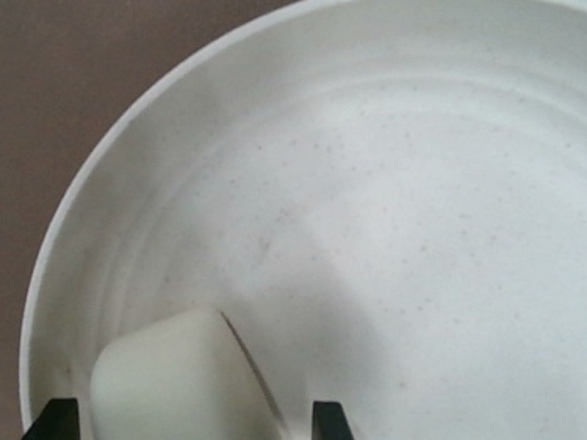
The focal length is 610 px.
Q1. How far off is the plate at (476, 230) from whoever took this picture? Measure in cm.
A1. Around 15.7 cm.

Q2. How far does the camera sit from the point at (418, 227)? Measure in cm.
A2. Estimated at 15.8 cm.

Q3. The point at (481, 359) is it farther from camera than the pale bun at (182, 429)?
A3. yes

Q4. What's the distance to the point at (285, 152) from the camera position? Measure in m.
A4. Around 0.155 m.

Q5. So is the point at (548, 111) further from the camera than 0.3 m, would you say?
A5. no

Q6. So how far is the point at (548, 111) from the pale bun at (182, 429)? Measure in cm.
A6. Approximately 11.3 cm.

